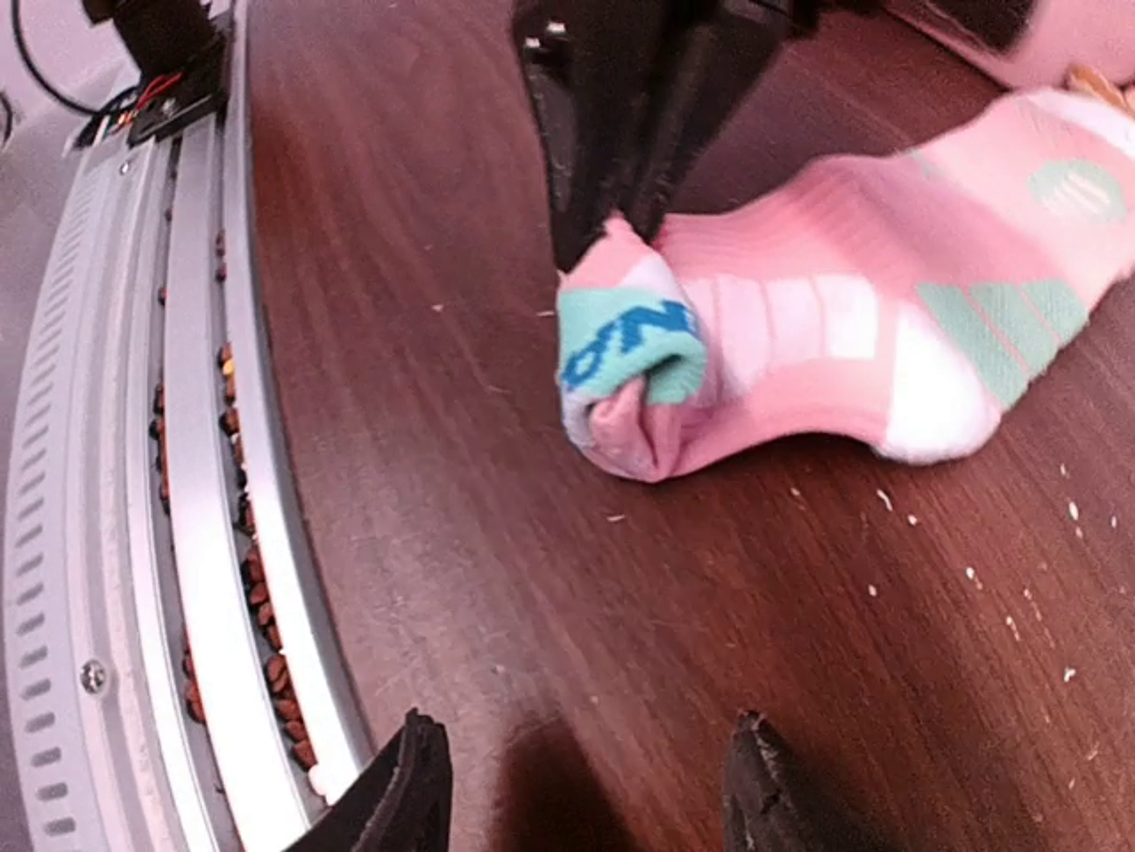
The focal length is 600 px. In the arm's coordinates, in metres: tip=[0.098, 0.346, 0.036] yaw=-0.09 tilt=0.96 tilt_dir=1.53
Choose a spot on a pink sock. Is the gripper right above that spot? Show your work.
Pink sock: pixel (880, 302)
Going straight down, the gripper lands at: (596, 745)
Gap right in the picture ≈ 0.079 m
Gap up in the picture ≈ 0.099 m
Picture right, in the arm's axes = (cos(yaw), sin(yaw)) = (cos(-0.09), sin(-0.09)) = (0.996, -0.090)
Picture up, in the arm's axes = (-sin(yaw), cos(yaw)) = (0.090, 0.996)
Move = gap right × picture right + gap up × picture up = 0.079 × (0.996, -0.090) + 0.099 × (0.090, 0.996) = (0.088, 0.091) m
New position = tip + move = (0.098, 0.346) + (0.088, 0.091) = (0.186, 0.437) m
Length of the move = √(0.088² + 0.091²) = 0.127 m
Lined up (within 0.02 m)? 0.127 ≥ 0.02, so no
